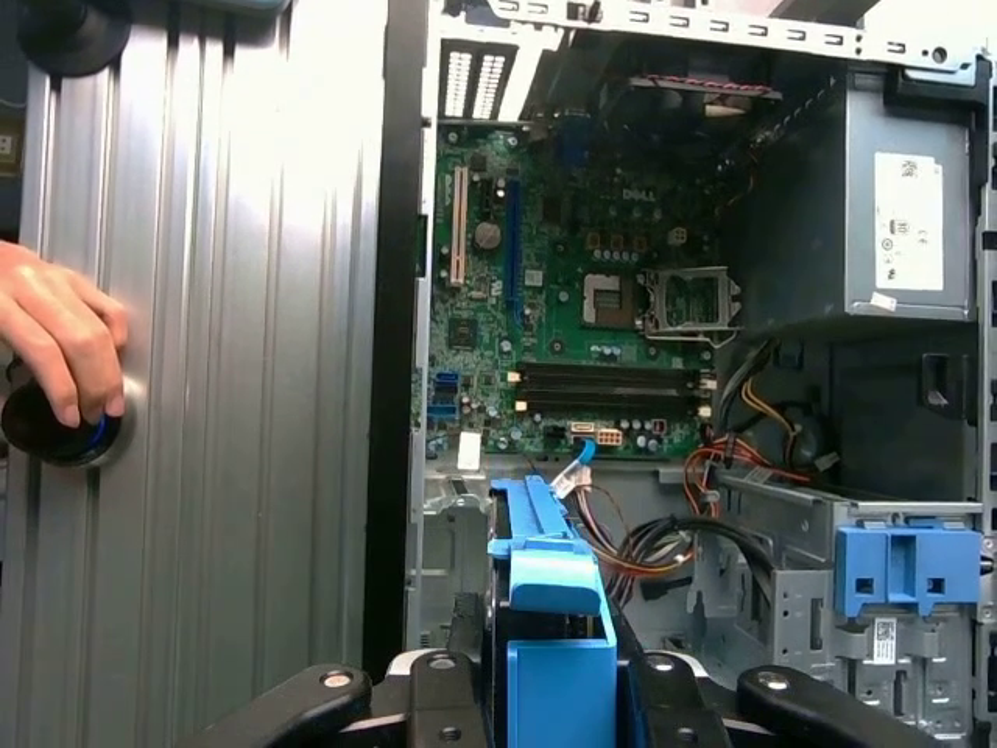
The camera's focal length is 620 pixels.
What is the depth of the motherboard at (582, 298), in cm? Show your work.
Actual size ≈ 21.7 cm
Endpoints: (578, 440), (587, 155)
Size in pixels = √((587 - 578)² + (440 - 155)²) = 285 px
Depth = focal length · actual size / size in pixels = 620 · 21.7 / 285 = 47.2 cm
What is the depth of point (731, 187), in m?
0.471
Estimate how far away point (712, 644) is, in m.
0.463
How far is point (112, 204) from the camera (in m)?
0.446
